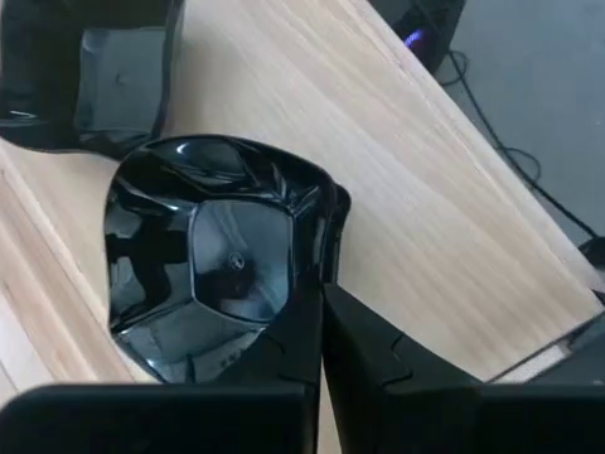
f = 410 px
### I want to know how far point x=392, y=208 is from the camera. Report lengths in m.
0.196 m.

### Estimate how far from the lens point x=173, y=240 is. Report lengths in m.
0.140 m.

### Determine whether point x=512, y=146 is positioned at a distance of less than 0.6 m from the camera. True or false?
False.

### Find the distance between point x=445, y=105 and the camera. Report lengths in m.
0.192 m.

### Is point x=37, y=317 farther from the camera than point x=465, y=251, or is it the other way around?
Point x=37, y=317.

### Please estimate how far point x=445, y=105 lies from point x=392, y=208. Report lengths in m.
0.054 m.

